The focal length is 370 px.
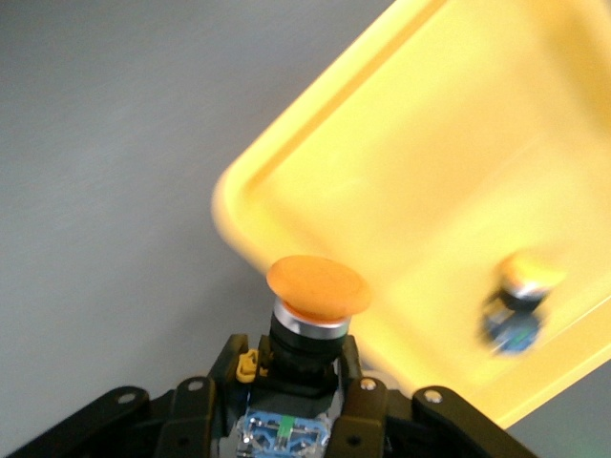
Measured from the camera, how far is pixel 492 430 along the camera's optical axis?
0.309 feet

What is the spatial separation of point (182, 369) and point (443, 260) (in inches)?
9.55

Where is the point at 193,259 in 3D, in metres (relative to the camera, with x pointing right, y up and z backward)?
(-0.090, -0.022, -0.288)

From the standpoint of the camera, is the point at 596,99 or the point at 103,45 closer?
the point at 103,45

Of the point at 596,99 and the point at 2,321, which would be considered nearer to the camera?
the point at 596,99

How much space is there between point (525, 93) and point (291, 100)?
165 millimetres

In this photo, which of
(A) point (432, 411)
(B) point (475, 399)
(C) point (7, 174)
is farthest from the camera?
(B) point (475, 399)

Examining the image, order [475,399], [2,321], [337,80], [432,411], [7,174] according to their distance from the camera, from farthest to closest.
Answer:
1. [475,399]
2. [2,321]
3. [7,174]
4. [337,80]
5. [432,411]

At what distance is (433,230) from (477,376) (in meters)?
0.161

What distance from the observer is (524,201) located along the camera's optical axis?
0.286m

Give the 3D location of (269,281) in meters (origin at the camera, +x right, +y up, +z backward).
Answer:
(-0.014, -0.019, -0.139)

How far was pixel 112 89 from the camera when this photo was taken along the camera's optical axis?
243 mm

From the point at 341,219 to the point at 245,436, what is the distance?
0.566ft

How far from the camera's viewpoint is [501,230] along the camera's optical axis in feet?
0.964

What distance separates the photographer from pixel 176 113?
250 millimetres

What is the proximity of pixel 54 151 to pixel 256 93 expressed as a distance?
146 mm

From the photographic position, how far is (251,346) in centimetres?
32.0

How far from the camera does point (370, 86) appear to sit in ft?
0.818

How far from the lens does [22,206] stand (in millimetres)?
266

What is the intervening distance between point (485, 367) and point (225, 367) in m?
0.298

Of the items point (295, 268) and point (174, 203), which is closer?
point (295, 268)

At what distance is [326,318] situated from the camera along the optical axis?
13.1cm

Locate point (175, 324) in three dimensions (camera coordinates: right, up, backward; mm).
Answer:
(-111, -79, -308)
